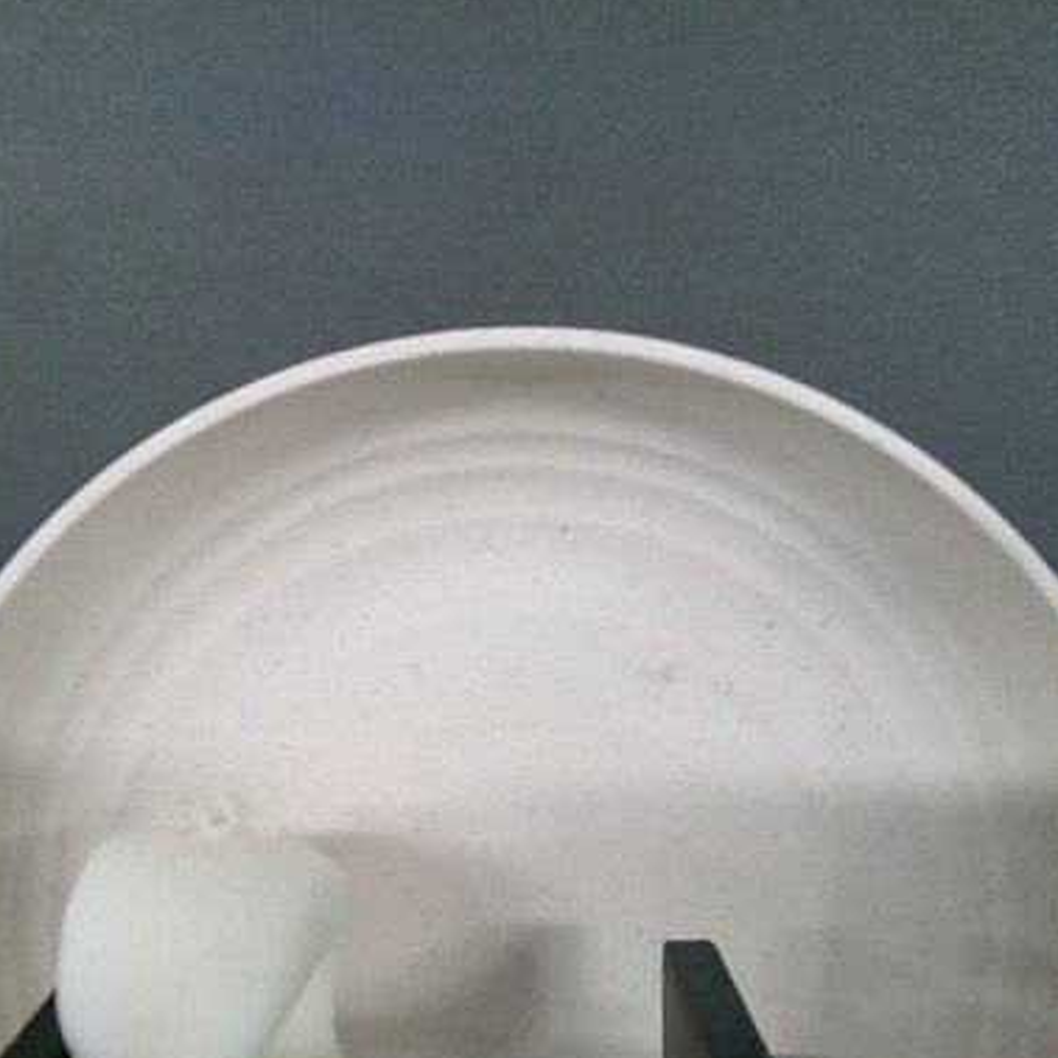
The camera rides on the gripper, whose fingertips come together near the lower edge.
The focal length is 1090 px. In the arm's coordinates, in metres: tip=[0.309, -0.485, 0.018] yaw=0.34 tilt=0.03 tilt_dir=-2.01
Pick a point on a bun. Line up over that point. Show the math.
Bun: pixel (205, 1042)
Going straight down, the gripper lands at: (417, 962)
Error right in the picture ≈ -0.020 m
Error up in the picture ≈ 0.016 m (measured in the arm's xy plane; from this camera angle, the point appears below the landing spot)
Picture right, in the arm's axes = (cos(yaw), sin(yaw)) = (cos(0.34), sin(0.34)) = (0.943, 0.333)
Picture up, in the arm's axes = (-sin(yaw), cos(yaw)) = (-0.333, 0.943)
Move = error right × picture right + error up × picture up = -0.020 × (0.943, 0.333) + 0.016 × (-0.333, 0.943) = (-0.024, 0.008) m
Target = tip + move = (0.309, -0.485) + (-0.024, 0.008) = (0.285, -0.477) m
Length of the move = √((-0.024)² + 0.008²) = 0.025 m
Lined up already (within 0.02 m)? 0.025 ≥ 0.02, so no
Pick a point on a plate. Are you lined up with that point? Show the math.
Plate: pixel (687, 664)
Going straight down, the gripper lands at: (417, 962)
Error right in the picture ≈ 0.046 m
Error up in the picture ≈ 0.052 m
Picture right, in the arm's axes = (cos(yaw), sin(yaw)) = (cos(0.34), sin(0.34)) = (0.943, 0.333)
Picture up, in the arm's axes = (-sin(yaw), cos(yaw)) = (-0.333, 0.943)
Move = error right × picture right + error up × picture up = 0.046 × (0.943, 0.333) + 0.052 × (-0.333, 0.943) = (0.026, 0.064) m
Target = tip + move = (0.309, -0.485) + (0.026, 0.064) = (0.335, -0.421) m
Length of the move = √(0.026² + 0.064²) = 0.069 m
Lined up (within 0.02 m)? 0.069 ≥ 0.02, so no
